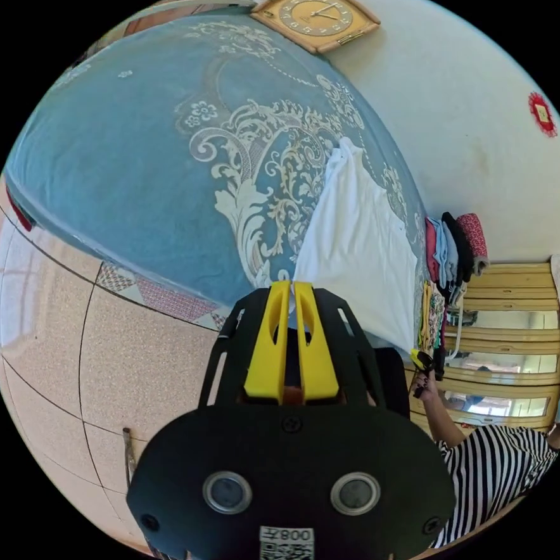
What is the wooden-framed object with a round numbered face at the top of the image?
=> A clock
Tell me the distance from the camera to the white cotton short-sleeve garment at pixel column 359, row 246.
=> Somewhere near 355 millimetres.
Please report the distance between the lens and the spot at pixel column 193, row 255.
=> 182 millimetres or so.
ok so the spot at pixel column 412, row 204 and the spot at pixel column 237, row 270, which one is further away from the camera in this shot
=> It would be the spot at pixel column 412, row 204.
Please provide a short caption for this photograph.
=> Gripper facing a white garment on a blue bed
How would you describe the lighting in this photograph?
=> The scene is brightly and fairly evenly lit, with most details clearly visible.
